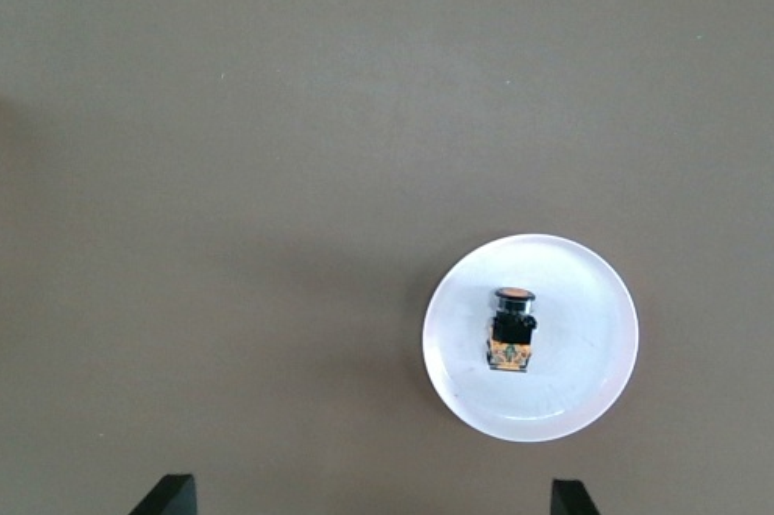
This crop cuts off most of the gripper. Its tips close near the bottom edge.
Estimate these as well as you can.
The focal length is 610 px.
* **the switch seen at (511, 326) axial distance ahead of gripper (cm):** 34
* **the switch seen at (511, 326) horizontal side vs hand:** right
